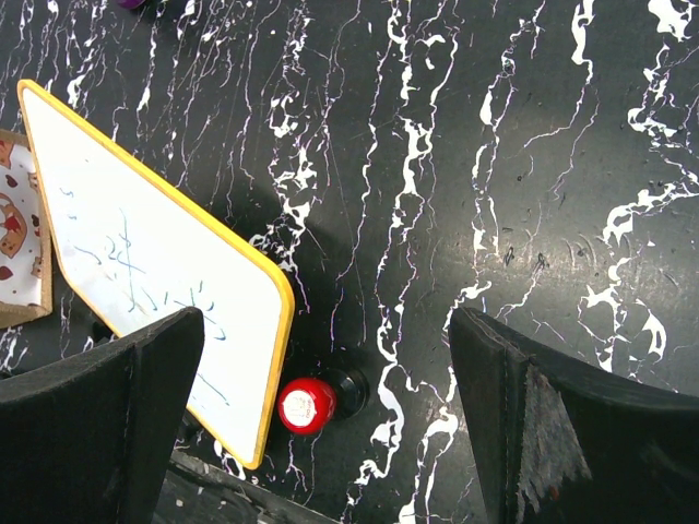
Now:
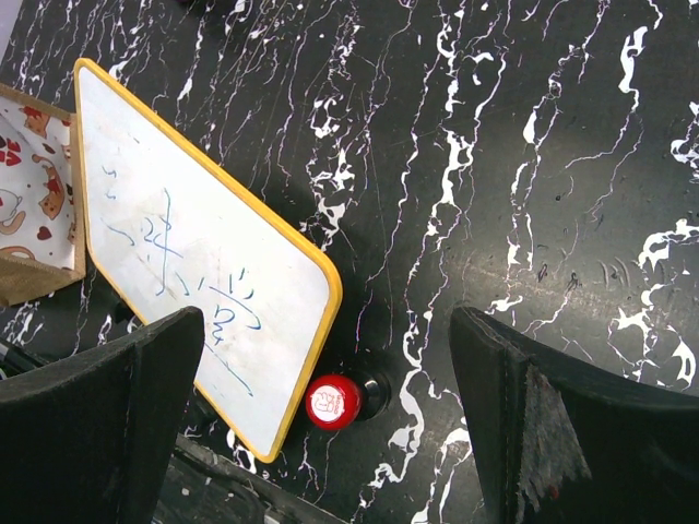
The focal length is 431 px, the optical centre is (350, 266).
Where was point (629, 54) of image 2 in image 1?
[580, 23]
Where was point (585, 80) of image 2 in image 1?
[538, 54]
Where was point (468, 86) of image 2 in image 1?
[421, 71]
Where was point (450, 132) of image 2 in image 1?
[407, 120]
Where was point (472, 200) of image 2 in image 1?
[434, 188]
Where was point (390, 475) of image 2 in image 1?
[375, 471]
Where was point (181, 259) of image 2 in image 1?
[145, 275]
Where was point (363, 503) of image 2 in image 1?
[351, 501]
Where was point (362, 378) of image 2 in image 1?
[338, 377]
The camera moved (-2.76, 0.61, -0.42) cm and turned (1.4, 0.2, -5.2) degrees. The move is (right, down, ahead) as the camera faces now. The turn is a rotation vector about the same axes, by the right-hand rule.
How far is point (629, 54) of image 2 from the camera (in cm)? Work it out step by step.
Same point in image 1: (580, 23)
Lens distortion: small
Corrected for the turn = (580, 23) rotated by (-1.4, -0.2, 5.2) degrees = (595, 58)
Disparity in x = 595 - 629 = -34 px
Pixels from centre = 595 - 350 = 245 px
Depth = (focal length * move right - pixels from centre * move ahead) / disparity = (431 * (-2.76) - 245 * (-0.42)) / (-34) = (-1189.56 - (-102.9)) / (-34) = -1086.66 / (-34) = 32.0 cm
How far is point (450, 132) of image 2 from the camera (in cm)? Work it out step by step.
Same point in image 1: (407, 120)
Lens distortion: small
Corrected for the turn = (407, 120) rotated by (-1.4, -0.2, 5.2) degrees = (417, 137)
Disparity in x = 417 - 450 = -33 px
Pixels from centre = 417 - 350 = 67 px
Depth = (focal length * move right - pixels from centre * move ahead) / disparity = (431 * (-2.76) - 67 * (-0.42)) / (-33) = (-1189.56 - (-28.14)) / (-33) = -1161.42 / (-33) = 35.2 cm
